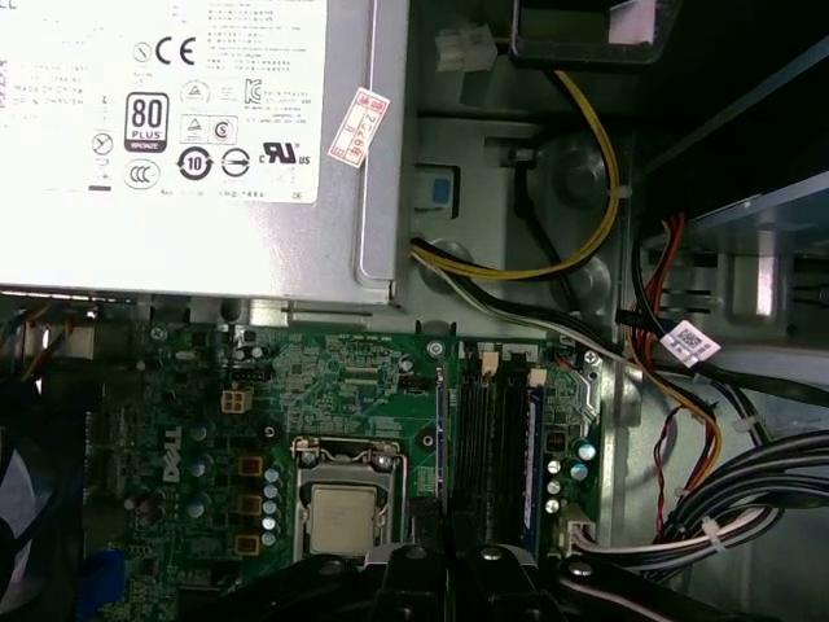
In a mirror-image copy of this photo, is the power supply to the left or right of the white tag at (x=689, y=345)?
Answer:
right
After swapping the positions of the white tag at (x=689, y=345) and the power supply in an editor, which side of the white tag at (x=689, y=345) is the power supply on, left or right?
Answer:
right
